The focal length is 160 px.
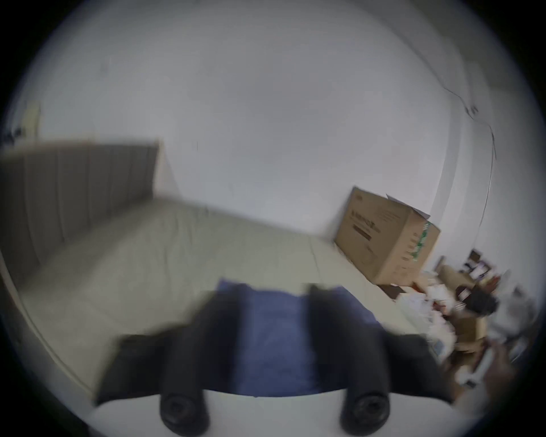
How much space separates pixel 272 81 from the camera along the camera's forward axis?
34.50 inches

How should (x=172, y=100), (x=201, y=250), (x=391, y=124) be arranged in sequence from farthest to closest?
(x=391, y=124) → (x=172, y=100) → (x=201, y=250)

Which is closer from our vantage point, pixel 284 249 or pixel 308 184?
pixel 284 249

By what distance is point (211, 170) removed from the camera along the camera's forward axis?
105.1cm

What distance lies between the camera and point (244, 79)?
33.32 inches

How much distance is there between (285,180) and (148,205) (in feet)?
3.192

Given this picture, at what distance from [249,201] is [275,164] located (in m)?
0.327

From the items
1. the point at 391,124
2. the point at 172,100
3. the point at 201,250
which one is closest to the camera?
the point at 201,250

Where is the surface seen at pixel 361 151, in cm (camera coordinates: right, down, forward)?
(71.7, -55.4, 111.8)

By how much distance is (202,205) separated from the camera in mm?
1125

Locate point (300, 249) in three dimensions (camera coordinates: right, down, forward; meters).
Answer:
(0.171, 0.193, 1.007)

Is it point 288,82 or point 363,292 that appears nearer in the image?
point 363,292

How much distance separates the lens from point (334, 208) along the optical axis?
126.2 cm

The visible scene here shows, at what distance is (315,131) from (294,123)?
167 mm

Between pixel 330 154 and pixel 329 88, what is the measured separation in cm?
54.4

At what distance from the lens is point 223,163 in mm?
1045

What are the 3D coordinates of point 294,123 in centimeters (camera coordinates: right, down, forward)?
(15.0, -67.3, 101.0)

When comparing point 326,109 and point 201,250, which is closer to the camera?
point 201,250

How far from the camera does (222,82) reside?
0.832 m

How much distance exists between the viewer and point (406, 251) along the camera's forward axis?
0.749 meters

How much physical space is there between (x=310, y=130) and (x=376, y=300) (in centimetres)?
116.4

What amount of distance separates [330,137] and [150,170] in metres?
1.305

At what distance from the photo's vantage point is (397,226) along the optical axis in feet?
2.441
